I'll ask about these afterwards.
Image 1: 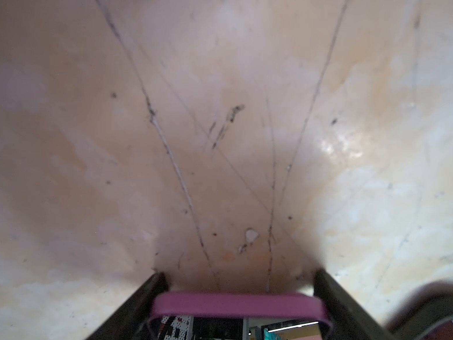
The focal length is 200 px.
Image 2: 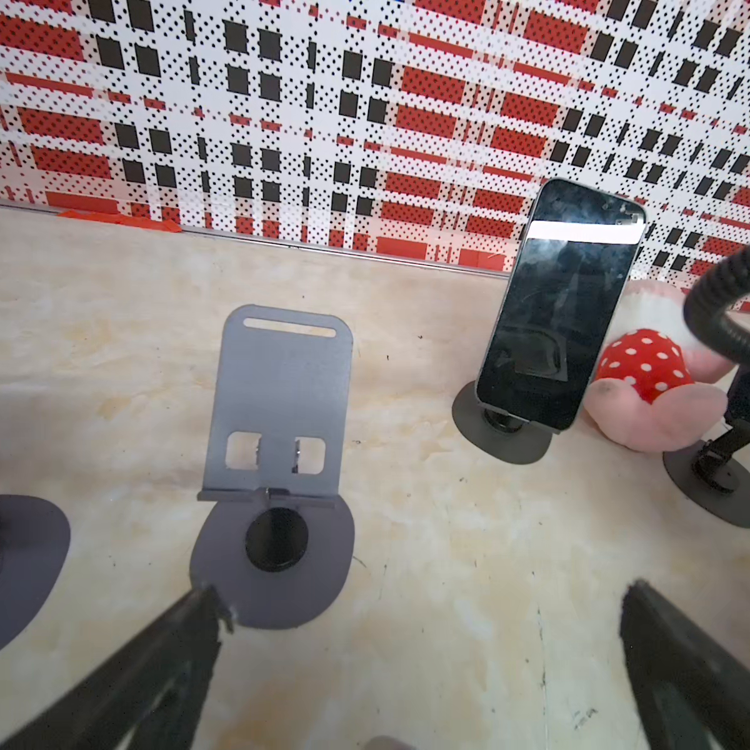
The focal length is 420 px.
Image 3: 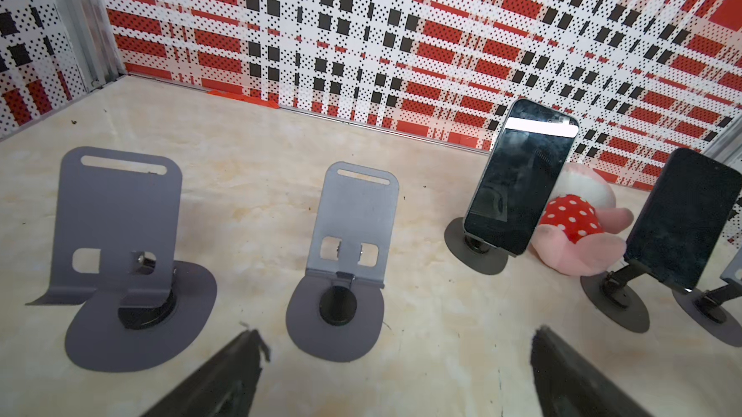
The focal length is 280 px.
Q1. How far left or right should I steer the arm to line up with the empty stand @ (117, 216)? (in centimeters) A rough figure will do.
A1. For the empty stand @ (117, 216): 16 cm left.

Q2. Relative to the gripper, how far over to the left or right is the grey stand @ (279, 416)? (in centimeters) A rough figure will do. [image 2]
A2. 6 cm left to line up with the grey stand @ (279, 416).

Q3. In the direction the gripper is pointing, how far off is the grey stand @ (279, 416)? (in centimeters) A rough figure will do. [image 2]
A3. The grey stand @ (279, 416): 10 cm.

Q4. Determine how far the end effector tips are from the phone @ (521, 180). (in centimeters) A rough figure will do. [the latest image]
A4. approx 25 cm

